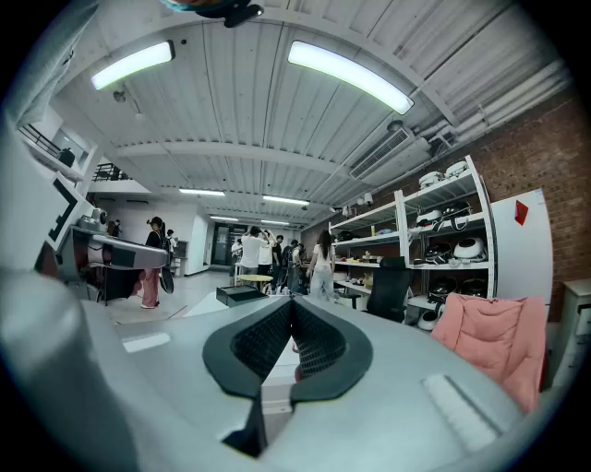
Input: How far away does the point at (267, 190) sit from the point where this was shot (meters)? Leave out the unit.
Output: 3.98
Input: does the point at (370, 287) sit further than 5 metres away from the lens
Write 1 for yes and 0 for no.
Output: 0
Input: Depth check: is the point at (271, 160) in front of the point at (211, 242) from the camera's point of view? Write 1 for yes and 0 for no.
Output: 1
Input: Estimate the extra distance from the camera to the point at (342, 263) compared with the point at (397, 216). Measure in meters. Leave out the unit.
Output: 1.11
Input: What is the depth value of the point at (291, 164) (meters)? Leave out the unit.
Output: 2.43
